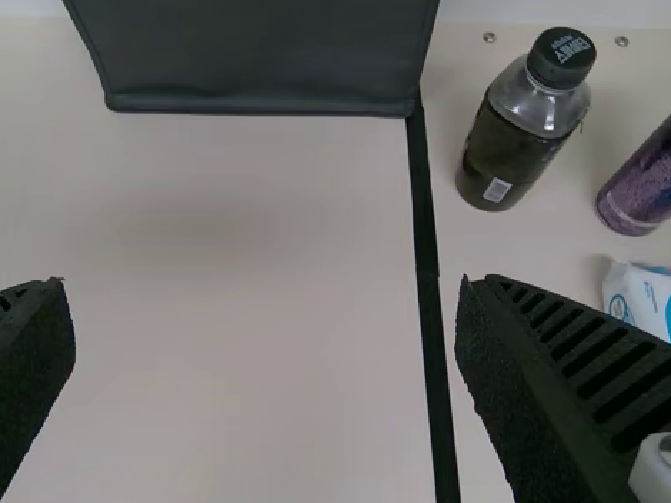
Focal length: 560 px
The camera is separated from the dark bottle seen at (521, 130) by 410 mm.
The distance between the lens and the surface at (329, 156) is 527 mm.
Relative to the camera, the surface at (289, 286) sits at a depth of 468 mm.
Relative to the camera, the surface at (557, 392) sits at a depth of 79 mm.
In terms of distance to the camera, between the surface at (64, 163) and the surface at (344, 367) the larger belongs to the surface at (64, 163).
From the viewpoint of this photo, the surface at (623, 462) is 67 mm away.
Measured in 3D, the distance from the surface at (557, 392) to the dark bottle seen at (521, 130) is 362 mm.
